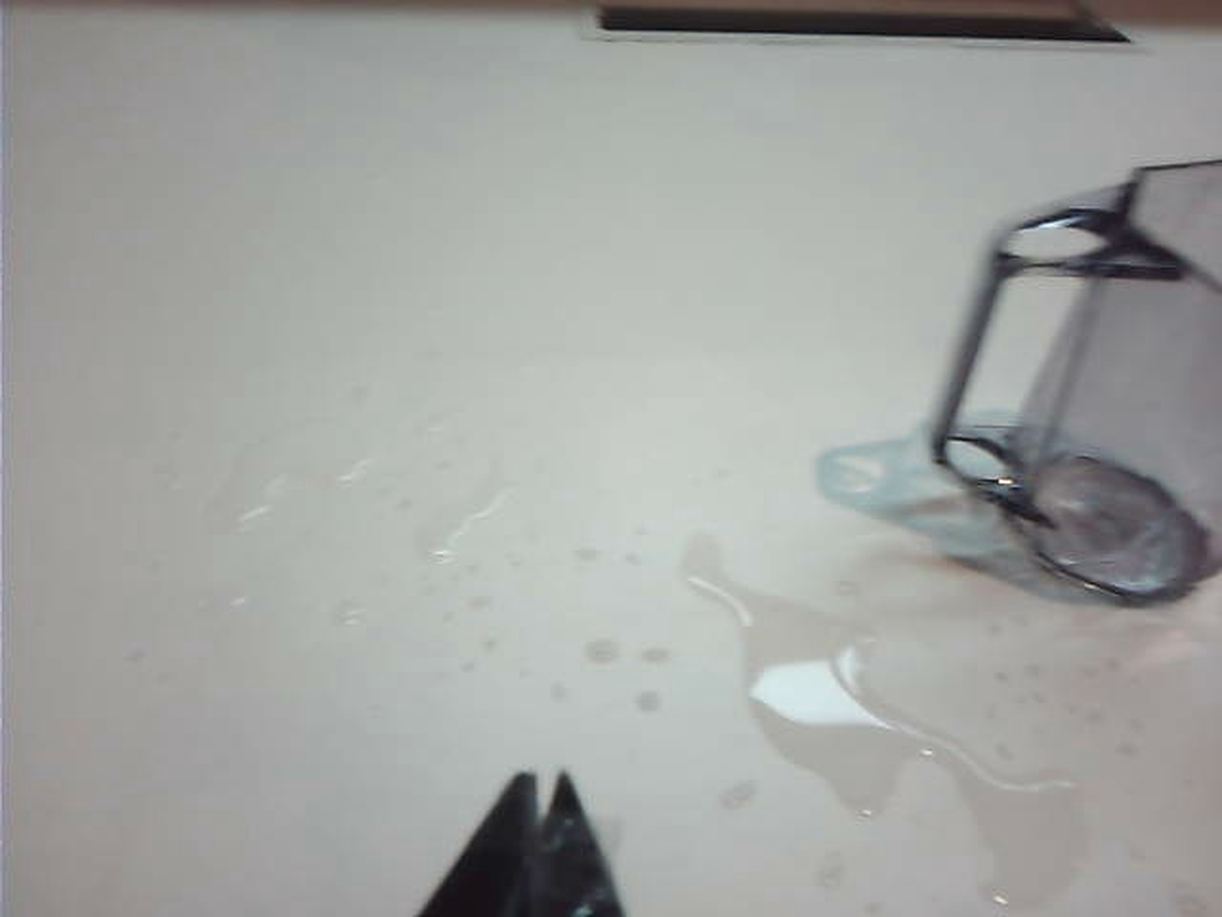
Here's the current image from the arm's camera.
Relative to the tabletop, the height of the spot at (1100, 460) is 0.047 metres.
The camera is 0.200 metres above the tabletop.
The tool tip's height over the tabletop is 0.106 metres.
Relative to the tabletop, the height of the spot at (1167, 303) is 0.095 metres.
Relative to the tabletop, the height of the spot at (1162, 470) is 0.050 metres.
